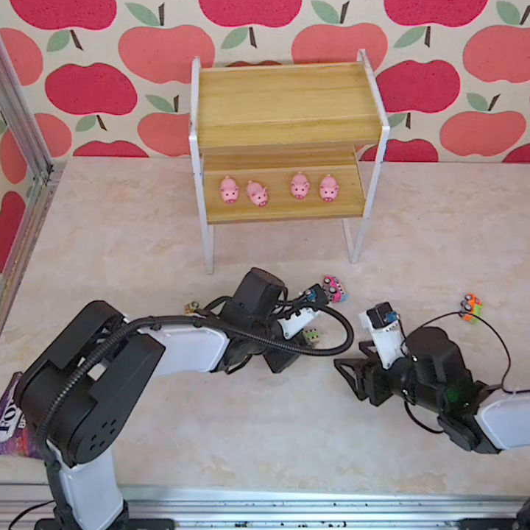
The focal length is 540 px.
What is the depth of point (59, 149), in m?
1.247
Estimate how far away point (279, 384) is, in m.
0.912
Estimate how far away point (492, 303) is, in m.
1.005
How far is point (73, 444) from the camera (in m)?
0.476
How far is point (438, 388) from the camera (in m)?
0.715
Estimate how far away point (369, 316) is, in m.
0.816
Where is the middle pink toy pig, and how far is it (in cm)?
(258, 194), 93.6 cm
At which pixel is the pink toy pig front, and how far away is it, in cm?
(328, 187), 95.0 cm
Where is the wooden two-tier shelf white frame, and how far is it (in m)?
(272, 142), 0.802 m
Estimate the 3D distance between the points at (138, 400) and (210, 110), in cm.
48.8
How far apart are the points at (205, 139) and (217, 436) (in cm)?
47.0
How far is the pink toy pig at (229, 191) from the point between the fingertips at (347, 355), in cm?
34.7
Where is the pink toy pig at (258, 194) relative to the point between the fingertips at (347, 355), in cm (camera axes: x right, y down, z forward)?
-15.2, -27.3, 2.8
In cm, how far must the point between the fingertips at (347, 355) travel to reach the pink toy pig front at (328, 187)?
29.1
